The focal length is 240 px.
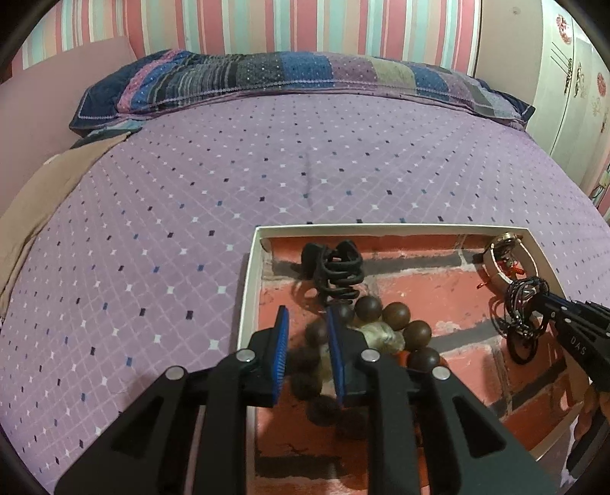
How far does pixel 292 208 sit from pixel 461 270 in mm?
196

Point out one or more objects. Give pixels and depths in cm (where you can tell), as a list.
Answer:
- bead bracelet [385,327]
- purple diamond-dotted sheet [190,198]: 28.2 cm
- striped wall [266,23]
- white wardrobe [572,95]
- long patchwork pillow [305,76]: 62.8 cm

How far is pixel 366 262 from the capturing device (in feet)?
0.690

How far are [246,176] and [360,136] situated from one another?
232 mm

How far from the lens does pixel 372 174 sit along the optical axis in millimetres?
307

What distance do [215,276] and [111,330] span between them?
12.4 centimetres

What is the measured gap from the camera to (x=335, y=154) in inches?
13.55

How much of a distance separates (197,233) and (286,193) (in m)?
0.117

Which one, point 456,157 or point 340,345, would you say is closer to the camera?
point 340,345

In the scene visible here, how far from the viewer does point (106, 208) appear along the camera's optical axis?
27.7cm

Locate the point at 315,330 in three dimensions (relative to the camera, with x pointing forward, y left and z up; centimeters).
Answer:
(14.3, -0.6, -5.1)

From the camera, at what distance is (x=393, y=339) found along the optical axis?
0.394 ft

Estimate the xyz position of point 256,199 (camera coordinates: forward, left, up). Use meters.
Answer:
(0.276, 0.060, 0.061)

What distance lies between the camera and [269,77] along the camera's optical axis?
24.53 inches

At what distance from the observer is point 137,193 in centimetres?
29.7

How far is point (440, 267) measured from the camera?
0.673 ft

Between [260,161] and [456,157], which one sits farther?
[456,157]

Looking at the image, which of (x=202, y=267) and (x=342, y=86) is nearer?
(x=202, y=267)
